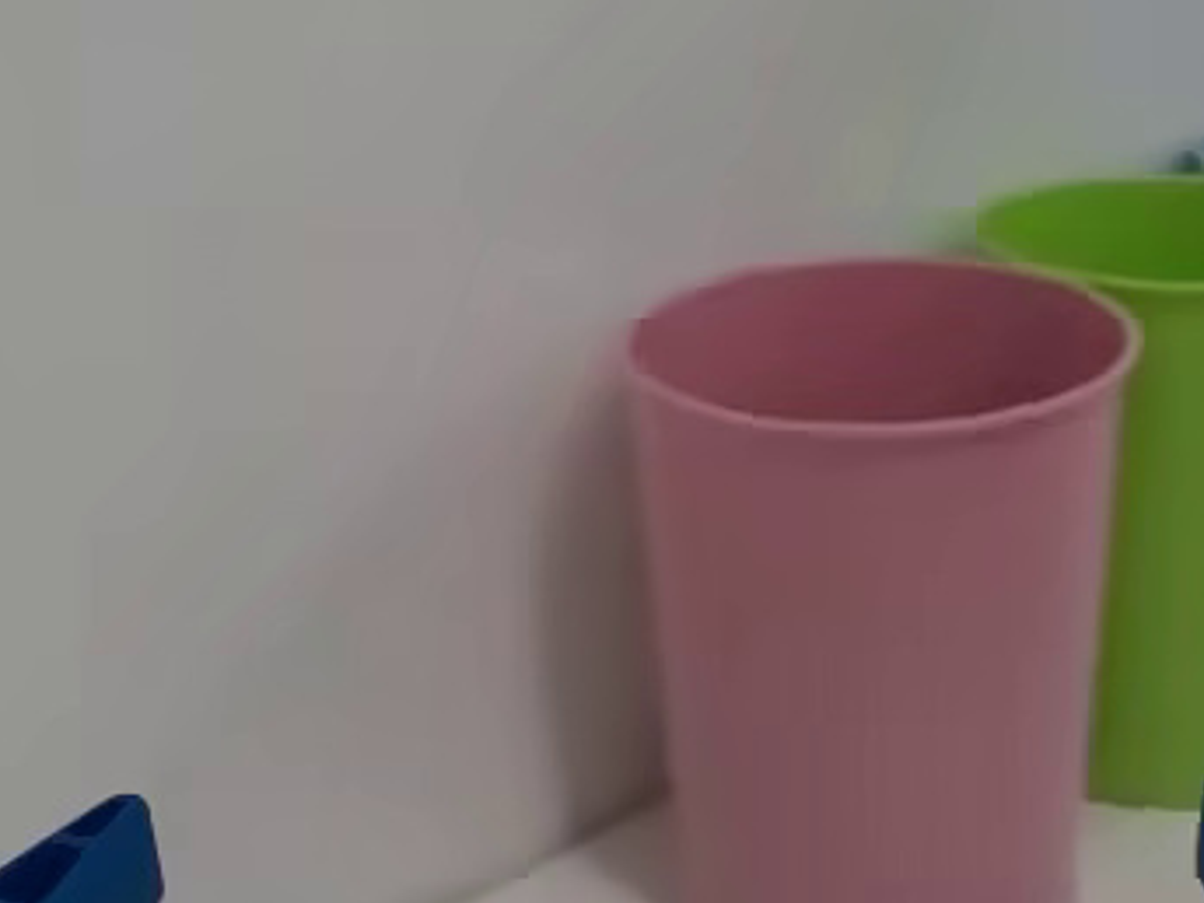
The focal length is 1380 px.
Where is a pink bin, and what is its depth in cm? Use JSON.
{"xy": [880, 558], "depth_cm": 38.7}
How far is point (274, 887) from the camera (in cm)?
47.8
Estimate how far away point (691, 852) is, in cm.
48.9
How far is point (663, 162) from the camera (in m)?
0.49
